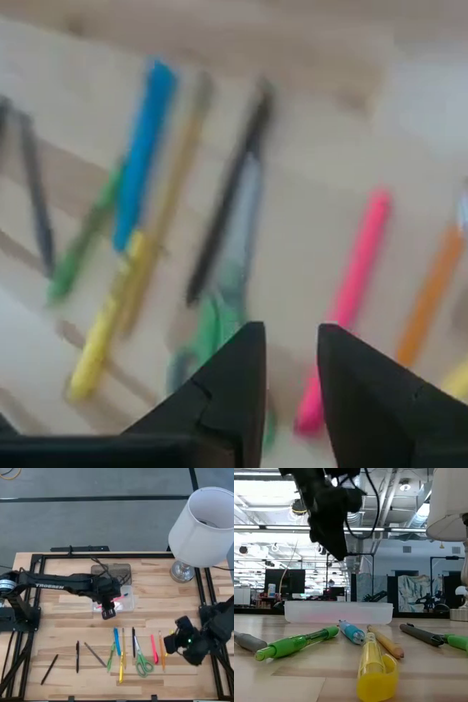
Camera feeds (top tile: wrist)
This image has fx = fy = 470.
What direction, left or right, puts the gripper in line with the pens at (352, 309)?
right
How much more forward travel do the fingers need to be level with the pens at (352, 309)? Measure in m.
about 0.128m
